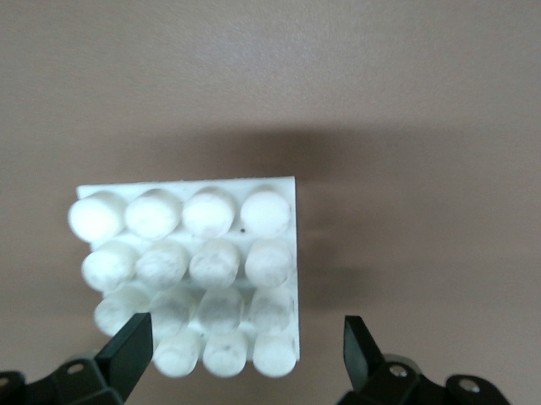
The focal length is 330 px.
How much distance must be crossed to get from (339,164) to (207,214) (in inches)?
3.10

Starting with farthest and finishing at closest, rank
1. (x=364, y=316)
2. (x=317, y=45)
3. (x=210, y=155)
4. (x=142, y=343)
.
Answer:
(x=364, y=316) → (x=210, y=155) → (x=317, y=45) → (x=142, y=343)

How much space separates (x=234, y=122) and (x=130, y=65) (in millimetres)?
62

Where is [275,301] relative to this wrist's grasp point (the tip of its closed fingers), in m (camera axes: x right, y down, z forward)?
(0.013, -0.002, 0.028)

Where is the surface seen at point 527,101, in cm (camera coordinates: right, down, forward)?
(13.3, -5.4, 16.9)

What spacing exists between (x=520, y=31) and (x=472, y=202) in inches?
3.50

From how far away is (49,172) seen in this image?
193 mm

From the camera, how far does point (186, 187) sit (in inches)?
7.48

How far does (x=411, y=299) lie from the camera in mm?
209

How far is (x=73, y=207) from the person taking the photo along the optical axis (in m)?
0.178

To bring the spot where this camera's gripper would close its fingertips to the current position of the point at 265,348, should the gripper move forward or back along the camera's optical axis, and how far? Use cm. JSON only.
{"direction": "forward", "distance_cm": 3.9}

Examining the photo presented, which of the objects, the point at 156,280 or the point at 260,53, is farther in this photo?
the point at 156,280

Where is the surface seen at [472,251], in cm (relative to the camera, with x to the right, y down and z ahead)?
(12.1, 2.9, 19.7)

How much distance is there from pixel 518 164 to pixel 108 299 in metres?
0.250

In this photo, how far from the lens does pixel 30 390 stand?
0.103m

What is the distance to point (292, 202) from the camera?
0.603ft

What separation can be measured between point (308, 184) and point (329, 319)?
0.094 metres

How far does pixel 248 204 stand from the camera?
180 millimetres

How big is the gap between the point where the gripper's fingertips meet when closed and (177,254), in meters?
0.061

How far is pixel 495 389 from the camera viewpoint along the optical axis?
0.315ft

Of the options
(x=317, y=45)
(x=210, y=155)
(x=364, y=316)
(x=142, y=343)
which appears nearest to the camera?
(x=142, y=343)

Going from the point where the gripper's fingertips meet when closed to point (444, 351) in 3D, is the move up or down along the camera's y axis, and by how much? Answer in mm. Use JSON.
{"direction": "down", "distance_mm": 41}

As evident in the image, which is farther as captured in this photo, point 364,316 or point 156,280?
point 364,316

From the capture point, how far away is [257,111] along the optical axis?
0.177 meters

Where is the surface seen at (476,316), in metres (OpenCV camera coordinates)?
(0.133, 0.074, 0.211)

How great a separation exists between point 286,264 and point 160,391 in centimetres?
15.3

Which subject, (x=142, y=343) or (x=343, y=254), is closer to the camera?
(x=142, y=343)
